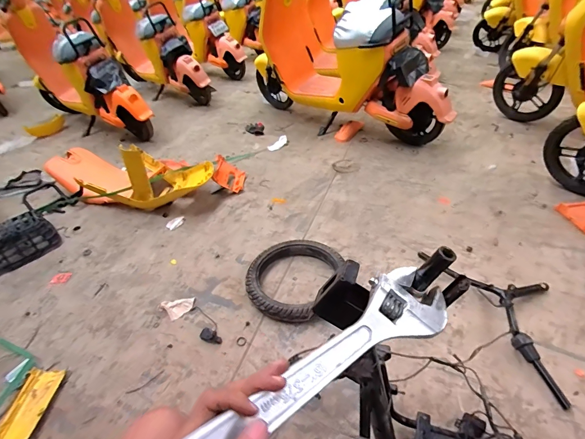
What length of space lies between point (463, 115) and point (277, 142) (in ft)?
4.15

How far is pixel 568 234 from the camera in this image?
1.31m

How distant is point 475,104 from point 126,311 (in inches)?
96.56

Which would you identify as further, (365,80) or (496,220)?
(365,80)

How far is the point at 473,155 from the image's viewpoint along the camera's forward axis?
1.87 m

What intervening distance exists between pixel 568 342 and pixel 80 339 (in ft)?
4.88

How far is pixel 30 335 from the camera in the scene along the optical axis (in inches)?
45.52

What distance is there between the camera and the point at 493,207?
1486mm

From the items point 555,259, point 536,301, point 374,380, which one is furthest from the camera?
point 555,259

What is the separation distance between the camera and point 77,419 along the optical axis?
889 millimetres

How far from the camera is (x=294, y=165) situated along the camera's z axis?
1.96m

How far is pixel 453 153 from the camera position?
6.217 ft

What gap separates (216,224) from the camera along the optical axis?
1.53 meters

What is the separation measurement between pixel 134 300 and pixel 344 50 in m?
1.58

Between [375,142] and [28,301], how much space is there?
188.7cm

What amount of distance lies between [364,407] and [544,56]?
209.5cm

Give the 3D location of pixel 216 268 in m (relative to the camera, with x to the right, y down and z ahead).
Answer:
(-0.305, 0.194, 1.335)

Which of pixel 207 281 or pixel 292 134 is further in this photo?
pixel 292 134

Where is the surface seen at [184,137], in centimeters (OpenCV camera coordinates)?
(-71.4, -54.1, 221.2)

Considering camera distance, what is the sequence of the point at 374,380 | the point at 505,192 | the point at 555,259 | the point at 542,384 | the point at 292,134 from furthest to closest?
the point at 292,134 → the point at 505,192 → the point at 555,259 → the point at 542,384 → the point at 374,380

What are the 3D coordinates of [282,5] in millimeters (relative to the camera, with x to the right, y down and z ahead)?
(-59, -1250, 1969)

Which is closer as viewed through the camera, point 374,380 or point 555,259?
point 374,380

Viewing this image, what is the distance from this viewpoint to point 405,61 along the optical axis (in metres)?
1.67
